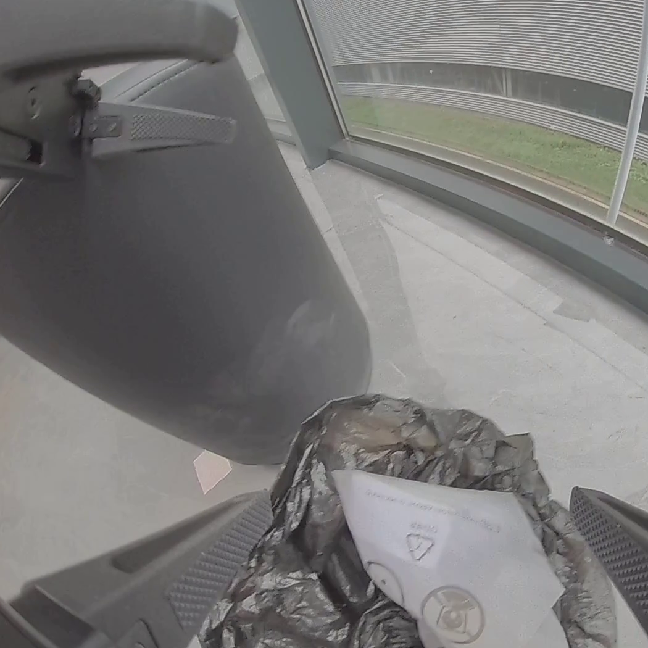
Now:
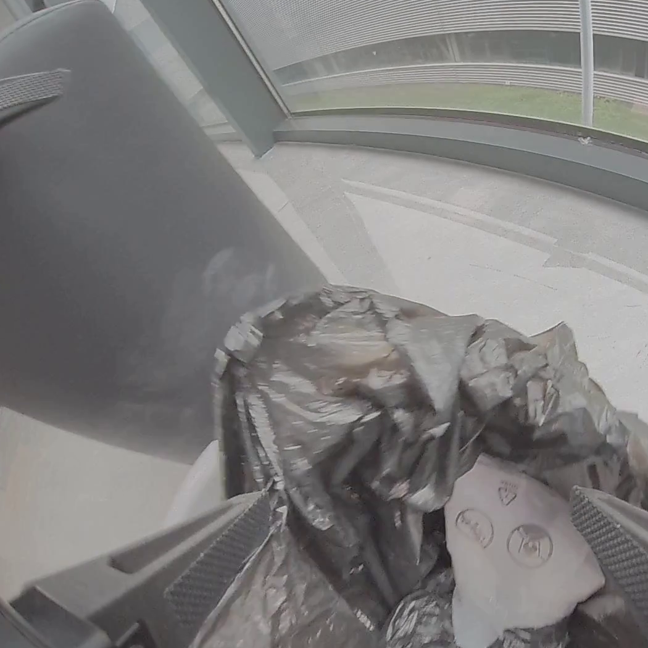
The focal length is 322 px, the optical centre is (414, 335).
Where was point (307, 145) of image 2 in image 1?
[357, 171]
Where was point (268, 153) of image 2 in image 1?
[320, 167]
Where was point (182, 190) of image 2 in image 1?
[281, 249]
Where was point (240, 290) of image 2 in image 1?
[309, 334]
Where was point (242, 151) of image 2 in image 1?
[295, 157]
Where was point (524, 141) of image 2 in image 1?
[555, 228]
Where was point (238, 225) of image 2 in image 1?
[315, 279]
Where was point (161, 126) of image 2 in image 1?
[271, 189]
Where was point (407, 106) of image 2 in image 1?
[458, 164]
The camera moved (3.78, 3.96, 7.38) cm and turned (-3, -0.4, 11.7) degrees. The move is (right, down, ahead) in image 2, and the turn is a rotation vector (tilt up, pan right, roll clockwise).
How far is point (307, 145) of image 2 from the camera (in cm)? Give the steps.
In image 1: (357, 171)
Lens distortion: too large to triangulate
Depth by eye ≈ 79.9 cm
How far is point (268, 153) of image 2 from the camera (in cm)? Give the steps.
In image 1: (320, 167)
Lens distortion: too large to triangulate
Depth by eye ≈ 88.1 cm
